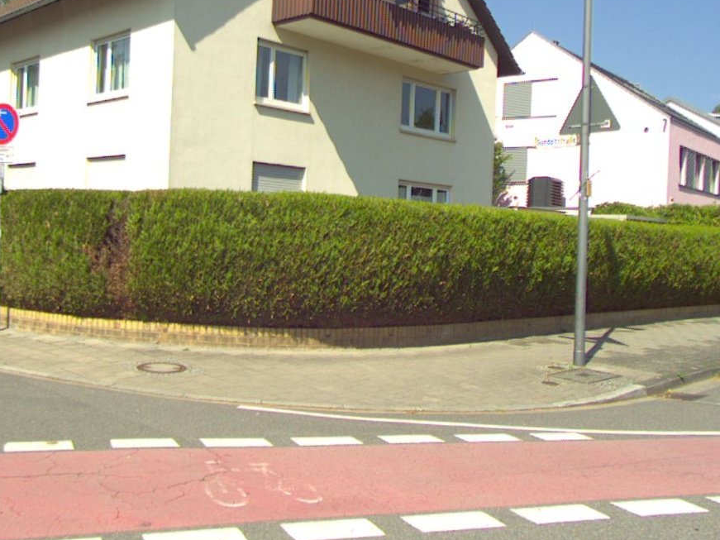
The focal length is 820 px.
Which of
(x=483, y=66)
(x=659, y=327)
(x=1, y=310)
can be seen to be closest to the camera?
(x=1, y=310)

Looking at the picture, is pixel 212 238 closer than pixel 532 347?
Yes

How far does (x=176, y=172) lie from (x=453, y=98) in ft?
34.6

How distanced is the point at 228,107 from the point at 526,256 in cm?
822

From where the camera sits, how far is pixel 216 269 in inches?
393

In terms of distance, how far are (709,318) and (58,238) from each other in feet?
46.6

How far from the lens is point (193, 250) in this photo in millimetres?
9889

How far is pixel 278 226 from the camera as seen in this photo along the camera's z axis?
32.8 ft

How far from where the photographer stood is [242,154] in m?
18.4

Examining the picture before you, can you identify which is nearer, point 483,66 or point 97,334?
point 97,334

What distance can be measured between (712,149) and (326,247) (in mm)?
33977

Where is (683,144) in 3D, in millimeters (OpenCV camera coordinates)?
(13119, -5023, 35821)

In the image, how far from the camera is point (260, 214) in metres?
9.95

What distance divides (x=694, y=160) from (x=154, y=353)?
1306 inches

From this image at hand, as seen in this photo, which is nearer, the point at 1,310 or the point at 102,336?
the point at 102,336

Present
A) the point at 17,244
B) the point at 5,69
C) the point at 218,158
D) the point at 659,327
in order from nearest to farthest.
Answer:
1. the point at 17,244
2. the point at 659,327
3. the point at 218,158
4. the point at 5,69

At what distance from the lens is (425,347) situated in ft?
37.3

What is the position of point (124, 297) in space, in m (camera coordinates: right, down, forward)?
(-3.01, 0.35, 10.23)

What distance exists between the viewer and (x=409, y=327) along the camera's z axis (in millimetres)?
11564

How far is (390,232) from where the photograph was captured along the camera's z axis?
10633 millimetres

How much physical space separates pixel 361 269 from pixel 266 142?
916cm

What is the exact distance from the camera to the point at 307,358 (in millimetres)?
9980

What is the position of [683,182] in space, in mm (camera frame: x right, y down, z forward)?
(13188, -3540, 36049)
